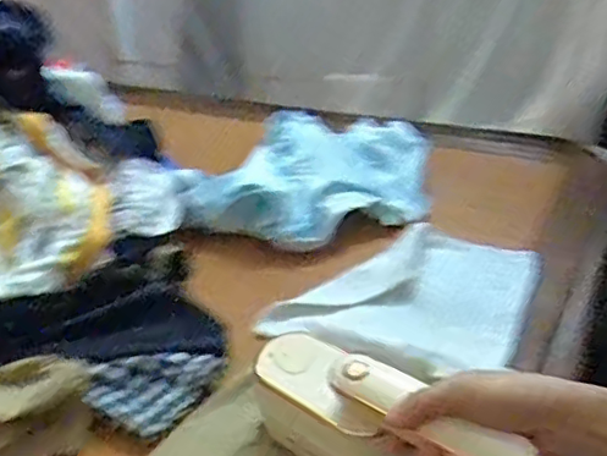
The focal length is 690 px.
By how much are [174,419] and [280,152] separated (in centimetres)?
47.0

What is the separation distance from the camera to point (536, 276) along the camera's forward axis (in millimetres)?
778

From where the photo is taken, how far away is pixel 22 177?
0.648 metres

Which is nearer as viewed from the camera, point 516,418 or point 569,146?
point 516,418

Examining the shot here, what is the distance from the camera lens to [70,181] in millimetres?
709

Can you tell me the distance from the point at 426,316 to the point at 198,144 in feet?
2.179

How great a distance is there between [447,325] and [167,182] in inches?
14.33

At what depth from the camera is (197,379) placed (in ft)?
1.976

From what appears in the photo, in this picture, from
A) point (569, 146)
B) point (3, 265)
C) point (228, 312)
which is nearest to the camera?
point (3, 265)

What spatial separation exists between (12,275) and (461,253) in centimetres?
48.1

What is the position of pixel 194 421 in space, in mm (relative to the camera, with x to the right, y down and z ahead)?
(-92, 163, 571)

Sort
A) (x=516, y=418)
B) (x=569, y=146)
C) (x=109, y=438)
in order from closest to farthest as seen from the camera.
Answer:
1. (x=516, y=418)
2. (x=109, y=438)
3. (x=569, y=146)

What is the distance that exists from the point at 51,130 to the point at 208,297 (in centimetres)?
24.7

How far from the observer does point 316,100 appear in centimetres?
192.2

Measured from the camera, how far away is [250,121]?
1.211 metres

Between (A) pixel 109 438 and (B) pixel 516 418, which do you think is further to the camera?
(A) pixel 109 438

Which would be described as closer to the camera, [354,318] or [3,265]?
[3,265]

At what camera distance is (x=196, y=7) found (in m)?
1.775

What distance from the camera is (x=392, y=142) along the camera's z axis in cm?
100.8

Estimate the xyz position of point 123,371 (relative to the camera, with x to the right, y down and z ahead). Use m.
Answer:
(-0.162, 0.129, 0.606)

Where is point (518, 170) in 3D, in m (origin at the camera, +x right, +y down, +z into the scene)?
(0.319, -0.085, 1.078)

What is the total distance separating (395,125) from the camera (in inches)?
42.20

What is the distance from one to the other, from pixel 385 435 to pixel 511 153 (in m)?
0.708
